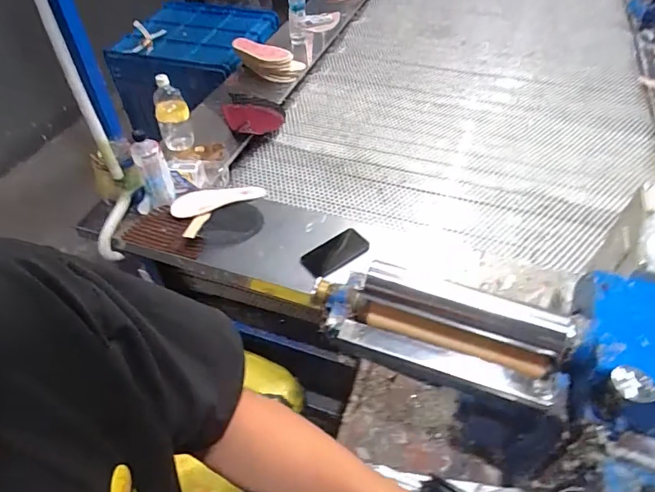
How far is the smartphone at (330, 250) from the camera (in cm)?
105.5
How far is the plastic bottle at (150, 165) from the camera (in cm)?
109.3
